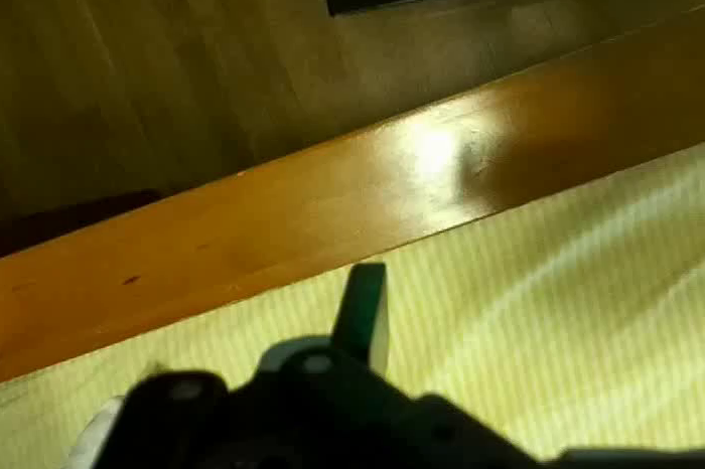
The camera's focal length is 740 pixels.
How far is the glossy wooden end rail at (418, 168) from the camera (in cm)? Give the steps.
Physical size ≈ 6.3 cm
Edges: (401, 118), (441, 231)
Size in the image = √((441 - 401)² + (231 - 118)²) = 120 px
Depth = focal length × physical size / size in the image = 740 × 6.3 / 120 = 38.9 cm
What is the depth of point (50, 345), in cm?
41.0
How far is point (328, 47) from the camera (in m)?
1.218
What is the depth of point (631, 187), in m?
0.451
